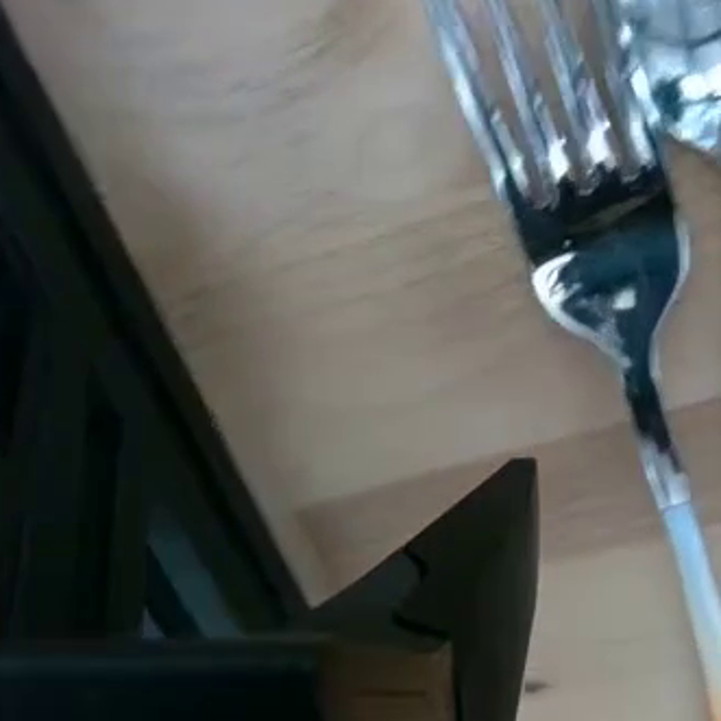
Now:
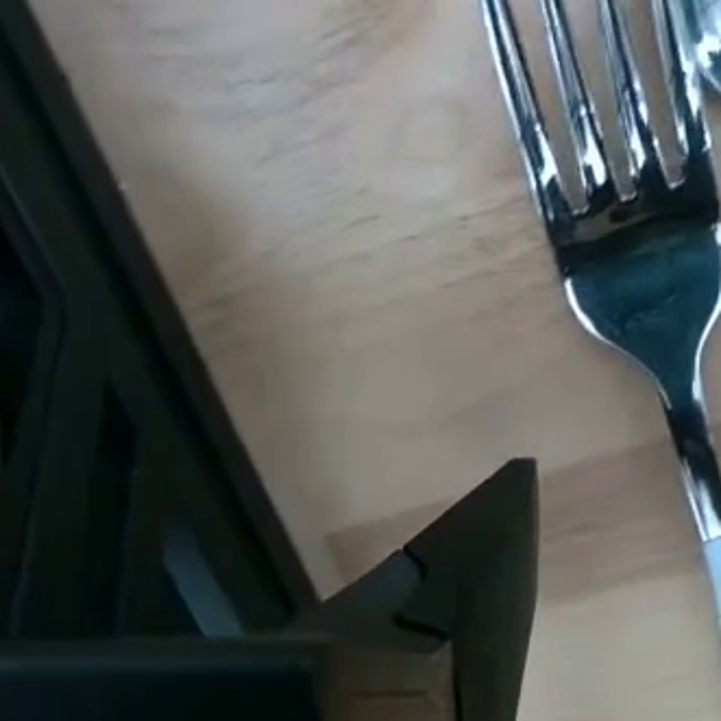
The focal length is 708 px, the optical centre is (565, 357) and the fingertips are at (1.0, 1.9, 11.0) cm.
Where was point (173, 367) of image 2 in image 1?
[152, 361]
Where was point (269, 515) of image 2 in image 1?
[241, 491]
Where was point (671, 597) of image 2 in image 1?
[634, 566]
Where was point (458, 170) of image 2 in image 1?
[419, 179]
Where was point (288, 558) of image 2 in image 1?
[260, 533]
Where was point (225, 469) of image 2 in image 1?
[207, 452]
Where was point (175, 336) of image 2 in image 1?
[153, 331]
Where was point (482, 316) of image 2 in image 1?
[445, 311]
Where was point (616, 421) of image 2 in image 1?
[579, 405]
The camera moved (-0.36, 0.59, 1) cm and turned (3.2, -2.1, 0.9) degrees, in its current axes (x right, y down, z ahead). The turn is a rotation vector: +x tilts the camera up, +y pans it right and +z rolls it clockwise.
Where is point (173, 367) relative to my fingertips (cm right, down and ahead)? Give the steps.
Same point in image 1: (152, 361)
Lens distortion: small
Corrected for the turn = (152, 361) rotated by (-3.2, 2.1, -0.9) degrees = (186, 406)
Shift in y = 406 − 367 = 39 px
Pixels from centre = 406 − 357 = 49 px
Depth = (focal length × move down − pixels from centre × move ahead) / shift = (708 × 0.59 − 49 × 1) / 39 = (417.72 − 49) / 39 = 368.72 / 39 = 9.5 cm
Right of the camera = (x − centre x) × depth / focal length = (173 − 565) × 9.5 / 708 = -5.3 cm
Down from the camera = (y − centre y) × depth / focal length = (367 − 357) × 9.5 / 708 = 0.1 cm
Offset = (right, down, depth) − fingertips = (-5.3, 0.1, 9.5) − (1.0, 1.9, 11.0) = (-6.3, -1.8, -1.5) cm
Between the fingers? no
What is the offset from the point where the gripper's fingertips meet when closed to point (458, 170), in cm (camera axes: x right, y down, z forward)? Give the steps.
Same point in image 1: (419, 179)
Lens distortion: small
Corrected for the turn = (419, 179) rotated by (-3.2, 2.1, -0.9) degrees = (445, 224)
Shift in y = 224 − 170 = 54 px
Pixels from centre = 224 − 357 = -133 px
Depth = (focal length × move down − pixels from centre × move ahead) / shift = (708 × 0.59 − (-133) × 1) / 54 = (417.72 − (-133)) / 54 = 550.72 / 54 = 10.2 cm
Right of the camera = (x − centre x) × depth / focal length = (458 − 565) × 10.2 / 708 = -1.5 cm
Down from the camera = (y − centre y) × depth / focal length = (170 − 357) × 10.2 / 708 = -2.7 cm
Offset = (right, down, depth) − fingertips = (-1.5, -2.7, 10.2) − (1.0, 1.9, 11.0) = (-2.5, -4.6, -0.8) cm
Between the fingers? no
